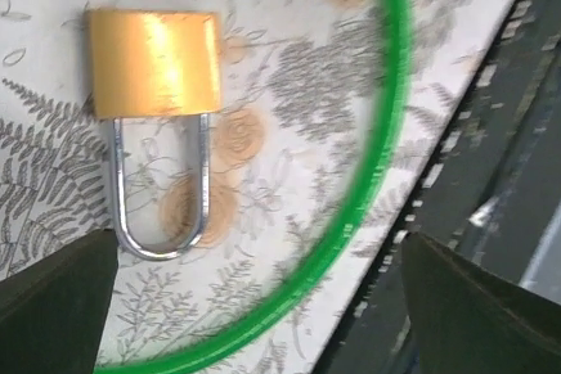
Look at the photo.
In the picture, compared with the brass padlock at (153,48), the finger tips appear lower.
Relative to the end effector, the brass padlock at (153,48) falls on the left.
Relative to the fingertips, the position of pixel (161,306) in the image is lower.
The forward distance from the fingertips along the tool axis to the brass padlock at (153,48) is 10.8cm.
